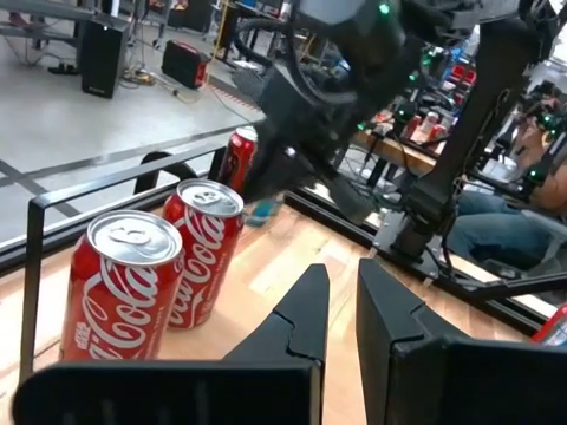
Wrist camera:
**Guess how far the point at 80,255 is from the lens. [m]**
It's about 0.216 meters away.

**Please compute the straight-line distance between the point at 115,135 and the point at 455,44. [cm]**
My estimate is 298.6 centimeters.

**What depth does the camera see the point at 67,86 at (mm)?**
Somewhere near 3374 millimeters.

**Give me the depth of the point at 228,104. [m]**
About 4.793 meters from the camera.

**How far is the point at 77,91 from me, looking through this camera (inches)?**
The point at 77,91 sits about 132.9 inches away.

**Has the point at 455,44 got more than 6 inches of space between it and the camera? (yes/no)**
Yes.

